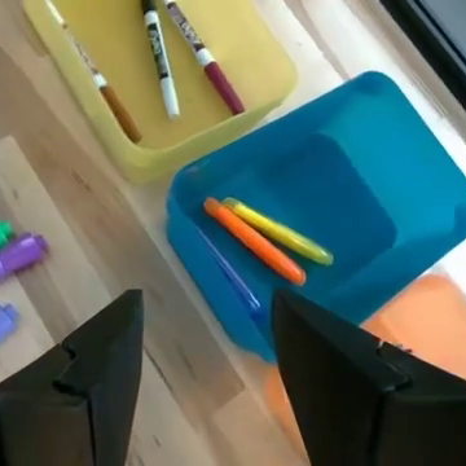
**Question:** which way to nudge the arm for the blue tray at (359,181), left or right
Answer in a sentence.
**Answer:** The blue tray at (359,181) is positioned to the gripper's right.

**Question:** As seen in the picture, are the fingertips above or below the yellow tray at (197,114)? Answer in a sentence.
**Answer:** In the picture, the fingertips are below the yellow tray at (197,114).

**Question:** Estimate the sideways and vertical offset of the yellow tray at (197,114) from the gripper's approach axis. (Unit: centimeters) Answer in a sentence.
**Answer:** To center the yellow tray at (197,114) on the tool axis, the gripper moves 0.7 cm right and 2.7 cm up.

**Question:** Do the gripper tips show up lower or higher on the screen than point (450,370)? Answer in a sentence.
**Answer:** In the image, the gripper tips appear higher than point (450,370).

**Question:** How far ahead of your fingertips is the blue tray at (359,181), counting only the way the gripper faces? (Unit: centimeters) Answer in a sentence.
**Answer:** The approach-axis offset between the TCP and the blue tray at (359,181) is 23.5 cm.

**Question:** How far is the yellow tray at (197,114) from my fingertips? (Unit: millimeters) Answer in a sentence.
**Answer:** The separation between the fingertips and the yellow tray at (197,114) measures 240 mm.

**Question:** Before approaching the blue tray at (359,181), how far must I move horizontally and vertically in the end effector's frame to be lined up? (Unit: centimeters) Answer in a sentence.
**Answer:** To center the blue tray at (359,181) on the tool axis, the gripper moves 13.8 cm right and 2.5 cm down.

